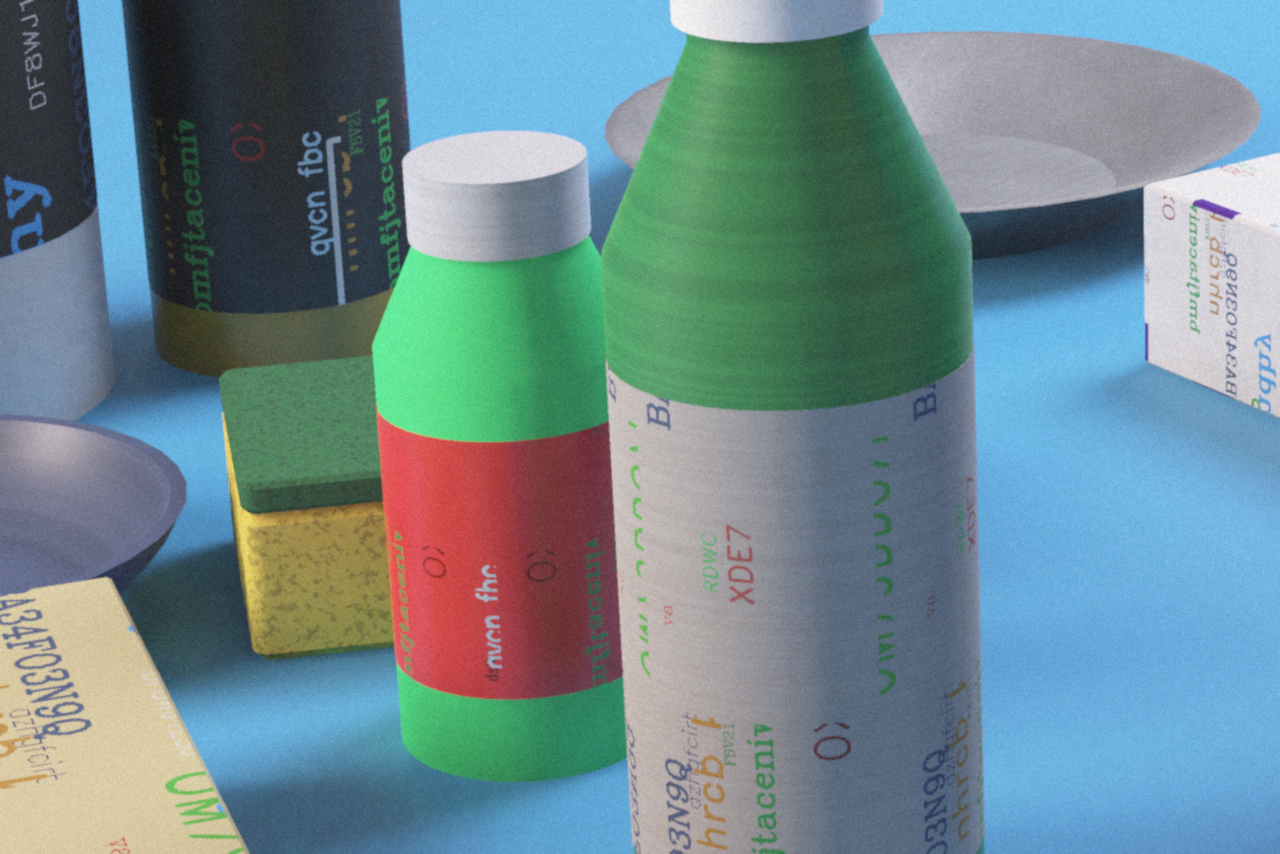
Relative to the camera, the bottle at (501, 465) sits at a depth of 65.5 cm.
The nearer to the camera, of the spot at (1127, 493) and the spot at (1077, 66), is the spot at (1127, 493).
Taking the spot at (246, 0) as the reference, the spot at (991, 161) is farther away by 14.0 cm.
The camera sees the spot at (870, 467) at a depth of 57.2 cm.
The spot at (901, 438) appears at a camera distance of 57.3 cm.
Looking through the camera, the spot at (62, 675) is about 62.6 cm away.
